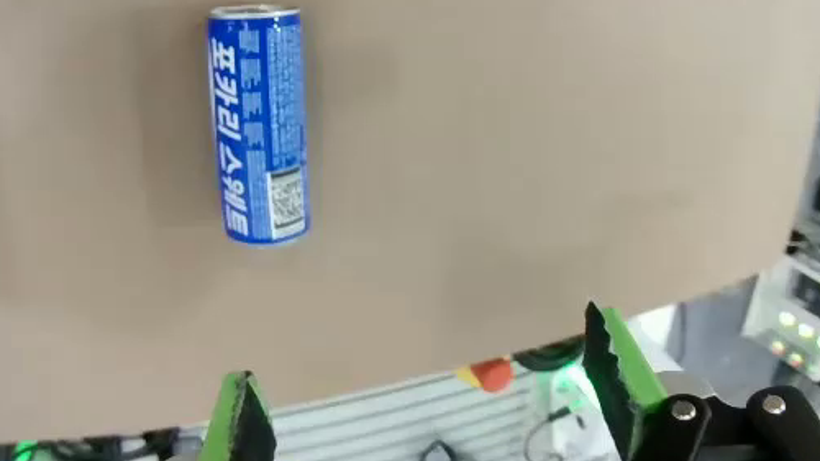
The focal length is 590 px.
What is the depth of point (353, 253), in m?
0.416
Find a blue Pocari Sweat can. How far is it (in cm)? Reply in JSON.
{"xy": [253, 40], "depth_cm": 29.4}
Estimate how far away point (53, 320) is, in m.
0.356
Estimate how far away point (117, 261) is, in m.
0.360
